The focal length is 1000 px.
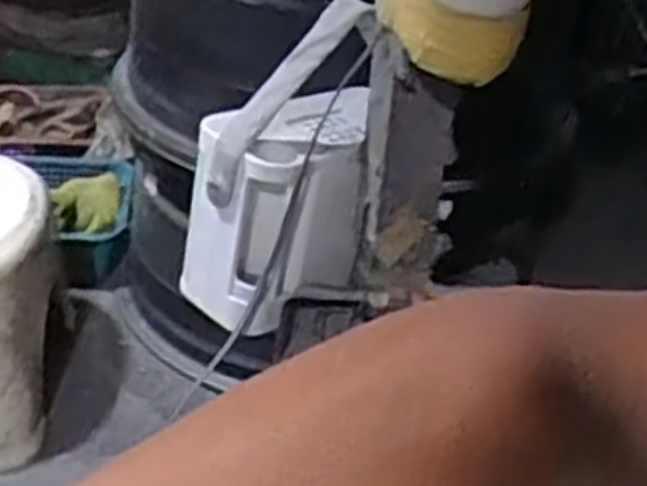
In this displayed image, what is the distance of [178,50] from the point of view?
1000 mm

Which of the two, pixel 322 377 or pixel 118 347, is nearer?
pixel 322 377

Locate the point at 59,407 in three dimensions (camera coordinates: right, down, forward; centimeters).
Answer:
(-30.3, 18.8, 117.4)

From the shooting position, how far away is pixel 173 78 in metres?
1.019

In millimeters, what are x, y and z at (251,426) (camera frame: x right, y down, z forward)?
(-17, 43, 241)

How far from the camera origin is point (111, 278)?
128.5 centimetres

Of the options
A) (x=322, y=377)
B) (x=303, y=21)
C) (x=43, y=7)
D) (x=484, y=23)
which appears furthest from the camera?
(x=43, y=7)

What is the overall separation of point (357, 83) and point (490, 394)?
625mm

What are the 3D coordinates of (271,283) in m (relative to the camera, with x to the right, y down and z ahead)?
(-0.041, 0.032, 0.797)

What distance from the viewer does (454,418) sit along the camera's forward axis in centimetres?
25.3

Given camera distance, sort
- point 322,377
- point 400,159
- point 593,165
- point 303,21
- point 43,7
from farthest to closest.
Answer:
1. point 43,7
2. point 593,165
3. point 303,21
4. point 400,159
5. point 322,377

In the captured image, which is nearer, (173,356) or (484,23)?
(484,23)

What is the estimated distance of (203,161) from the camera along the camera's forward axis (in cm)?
76.4

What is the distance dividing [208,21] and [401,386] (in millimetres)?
761

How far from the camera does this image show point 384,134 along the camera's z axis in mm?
729

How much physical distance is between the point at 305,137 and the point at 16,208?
38.6 cm

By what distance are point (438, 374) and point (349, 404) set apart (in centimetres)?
3.0

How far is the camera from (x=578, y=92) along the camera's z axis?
1245mm

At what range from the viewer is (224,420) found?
0.244 m

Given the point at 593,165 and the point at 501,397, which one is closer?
the point at 501,397

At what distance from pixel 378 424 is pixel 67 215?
1052mm

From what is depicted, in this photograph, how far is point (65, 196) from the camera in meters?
1.252
